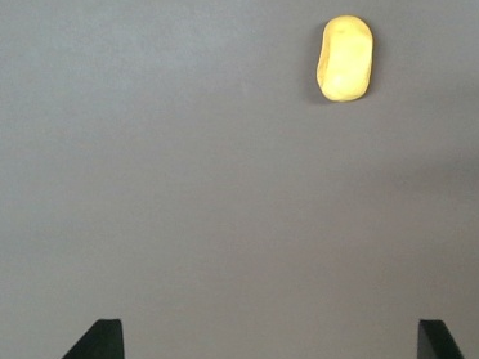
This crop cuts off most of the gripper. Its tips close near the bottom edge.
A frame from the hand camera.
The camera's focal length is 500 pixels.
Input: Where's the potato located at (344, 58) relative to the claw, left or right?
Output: Right.
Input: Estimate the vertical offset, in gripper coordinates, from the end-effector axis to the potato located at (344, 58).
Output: The gripper should go 14 centimetres up.
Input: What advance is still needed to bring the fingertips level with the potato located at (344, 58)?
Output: 38 centimetres more.
